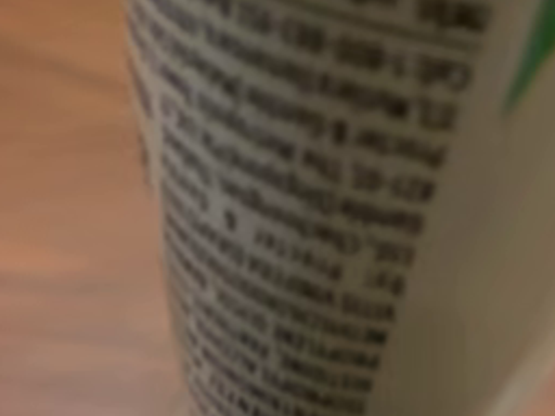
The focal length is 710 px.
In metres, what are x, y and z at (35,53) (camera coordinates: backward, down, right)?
(-0.337, -0.074, -0.115)

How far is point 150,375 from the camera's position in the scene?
1.038ft

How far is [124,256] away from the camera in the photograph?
12.74 inches

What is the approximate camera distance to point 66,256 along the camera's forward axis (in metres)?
0.323

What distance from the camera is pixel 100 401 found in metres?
0.314

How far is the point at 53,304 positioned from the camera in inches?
12.58

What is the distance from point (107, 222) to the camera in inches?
12.83

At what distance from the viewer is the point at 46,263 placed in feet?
1.056

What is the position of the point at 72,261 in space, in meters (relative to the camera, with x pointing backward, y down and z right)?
(-0.323, 0.023, -0.091)

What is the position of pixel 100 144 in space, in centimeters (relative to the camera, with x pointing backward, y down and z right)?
(-33.1, -3.0, -8.2)

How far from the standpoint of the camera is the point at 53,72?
1.101 ft

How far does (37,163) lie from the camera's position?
32.9 centimetres
